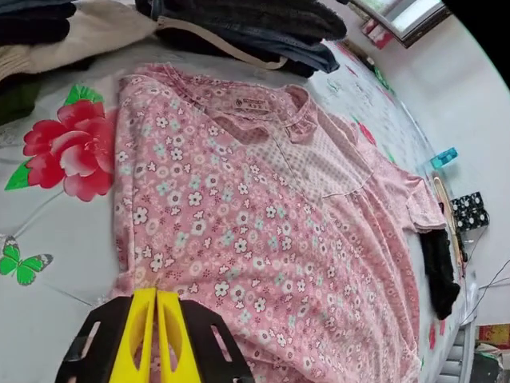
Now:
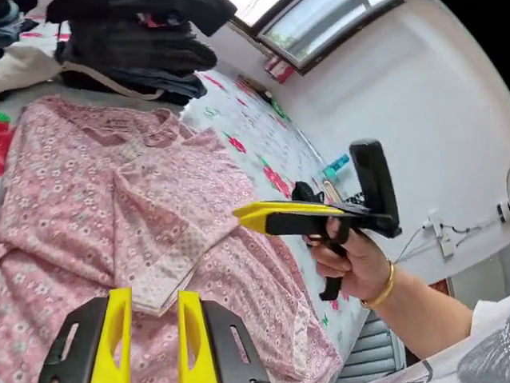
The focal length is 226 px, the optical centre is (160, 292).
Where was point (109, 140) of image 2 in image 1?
[251, 136]
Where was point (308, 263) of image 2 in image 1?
[423, 296]
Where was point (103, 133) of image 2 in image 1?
[242, 125]
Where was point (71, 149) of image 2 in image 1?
[208, 154]
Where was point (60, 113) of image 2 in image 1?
[178, 90]
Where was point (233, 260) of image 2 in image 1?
[374, 316]
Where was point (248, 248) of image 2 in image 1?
[385, 293]
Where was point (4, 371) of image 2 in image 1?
out of view
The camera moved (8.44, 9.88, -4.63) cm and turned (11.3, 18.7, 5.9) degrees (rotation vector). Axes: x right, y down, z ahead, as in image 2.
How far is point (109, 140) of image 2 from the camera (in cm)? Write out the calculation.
In image 1: (251, 136)
Lens distortion: too large to triangulate
Estimated depth ≈ 29.3 cm
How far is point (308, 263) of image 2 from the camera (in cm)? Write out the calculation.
In image 1: (423, 296)
Lens distortion: too large to triangulate
Estimated depth ≈ 49.2 cm
